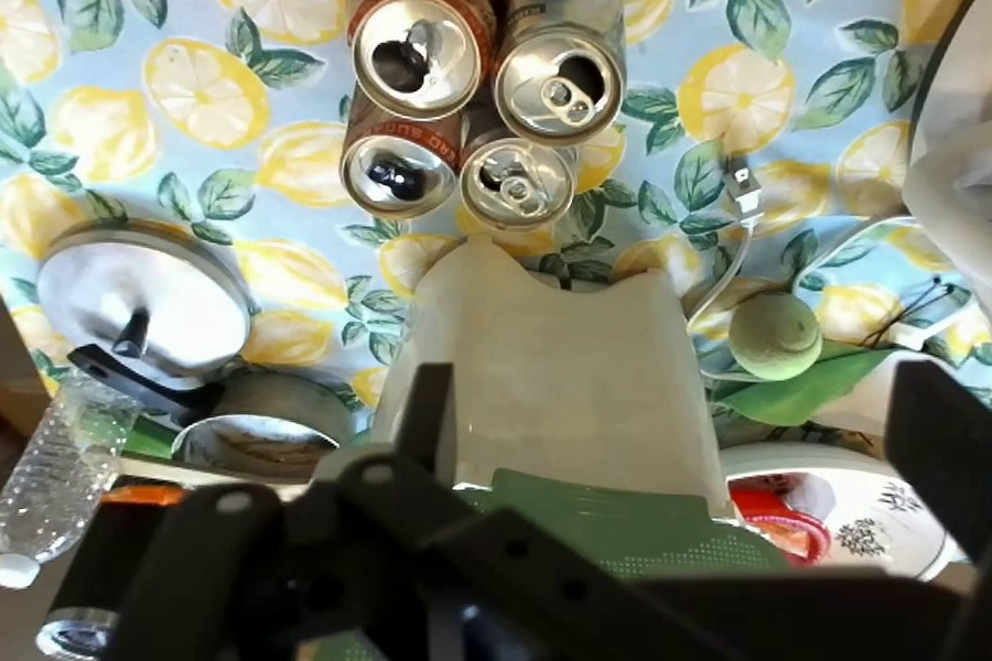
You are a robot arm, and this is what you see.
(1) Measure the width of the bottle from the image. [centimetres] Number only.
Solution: 6.6
